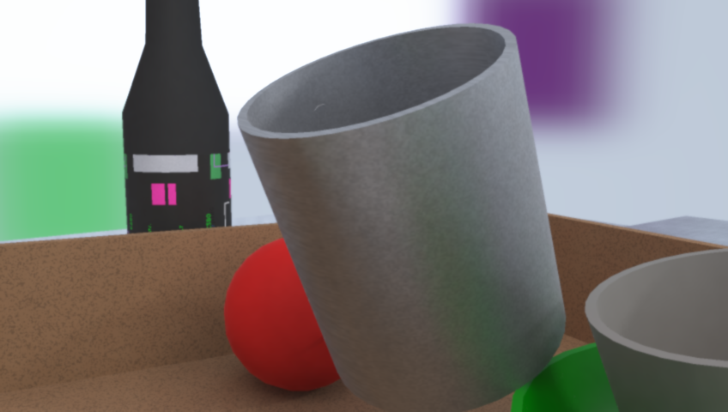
Q1. the depth at the spot at (418, 97)?
A1. about 22.7 centimeters

Q2. camera to the spot at (188, 303) distance pls
A2. about 34.9 centimeters

Q3. Depth of the mug at pixel (415, 214) from the viewer?
A3. about 16.1 centimeters

Q4. Checking: how far is the spot at (668, 251) from my camera right now?
A4. about 33.2 centimeters

